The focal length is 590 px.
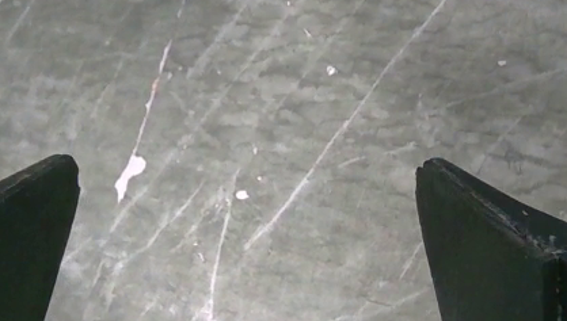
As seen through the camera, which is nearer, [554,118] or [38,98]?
[554,118]

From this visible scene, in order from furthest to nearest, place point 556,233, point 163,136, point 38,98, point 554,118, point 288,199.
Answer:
point 38,98
point 163,136
point 288,199
point 554,118
point 556,233

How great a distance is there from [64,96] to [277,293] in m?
0.209

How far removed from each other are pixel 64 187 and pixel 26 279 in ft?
0.091

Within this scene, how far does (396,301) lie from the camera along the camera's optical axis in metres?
0.338

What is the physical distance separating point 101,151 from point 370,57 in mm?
196

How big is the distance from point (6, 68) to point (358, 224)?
294 millimetres

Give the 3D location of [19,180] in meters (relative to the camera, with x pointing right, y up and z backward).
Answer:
(-0.054, -0.004, -0.121)

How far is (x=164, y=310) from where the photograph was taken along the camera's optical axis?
382 mm

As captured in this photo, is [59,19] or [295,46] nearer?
[295,46]

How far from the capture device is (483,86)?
0.331 meters

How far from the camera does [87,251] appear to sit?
40.3 cm

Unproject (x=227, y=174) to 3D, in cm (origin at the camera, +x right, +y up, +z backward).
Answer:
(-3.6, -0.8, -37.6)

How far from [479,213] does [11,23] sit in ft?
1.424

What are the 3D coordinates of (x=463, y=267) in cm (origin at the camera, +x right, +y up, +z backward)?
(3.5, -2.0, -11.8)

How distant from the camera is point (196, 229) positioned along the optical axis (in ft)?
1.245

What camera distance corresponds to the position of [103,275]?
39.8 centimetres

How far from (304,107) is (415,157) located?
7.3 centimetres

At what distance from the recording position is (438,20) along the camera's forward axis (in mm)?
342

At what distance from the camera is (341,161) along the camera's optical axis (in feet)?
1.160

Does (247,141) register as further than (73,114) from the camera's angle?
No

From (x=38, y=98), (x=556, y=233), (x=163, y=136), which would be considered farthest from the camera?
(x=38, y=98)

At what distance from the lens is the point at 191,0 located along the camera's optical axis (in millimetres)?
396
